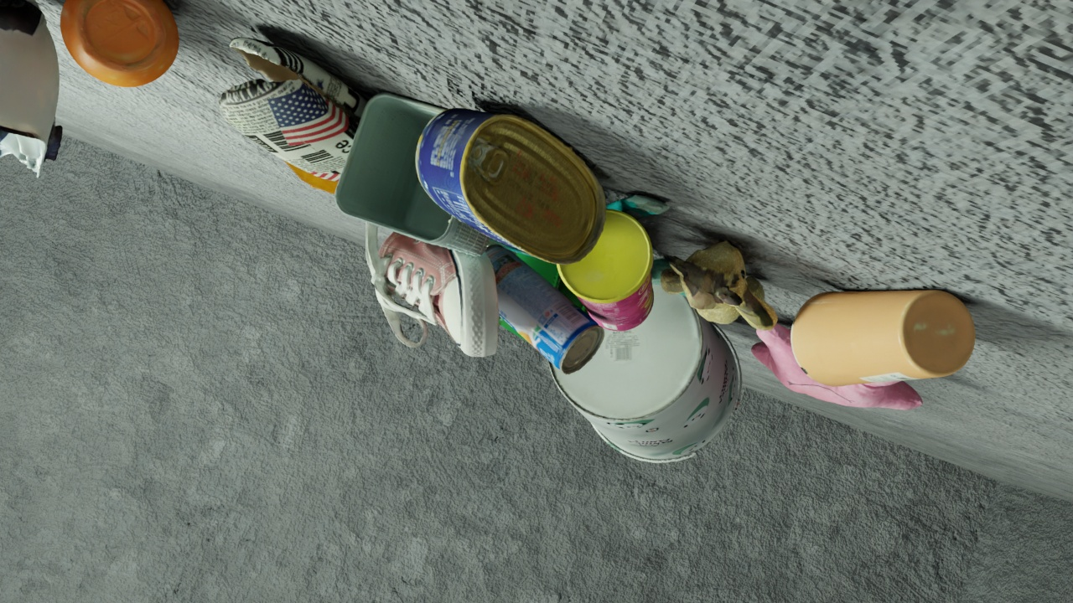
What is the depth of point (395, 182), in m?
0.53
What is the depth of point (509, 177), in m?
0.48
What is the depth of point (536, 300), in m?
0.79
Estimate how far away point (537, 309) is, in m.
0.67
